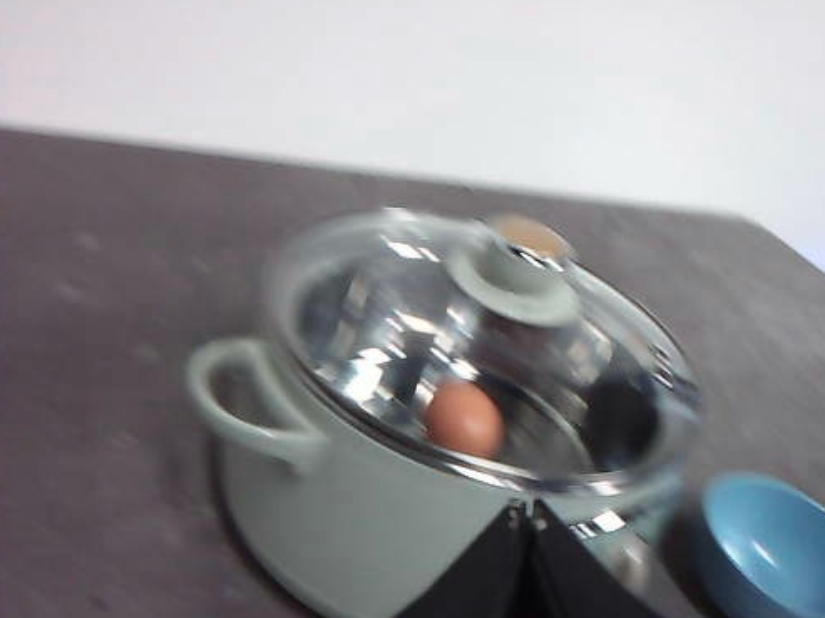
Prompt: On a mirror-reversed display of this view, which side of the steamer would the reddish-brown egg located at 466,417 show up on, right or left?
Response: Left

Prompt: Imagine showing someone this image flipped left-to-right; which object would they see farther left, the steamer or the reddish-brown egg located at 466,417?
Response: The reddish-brown egg

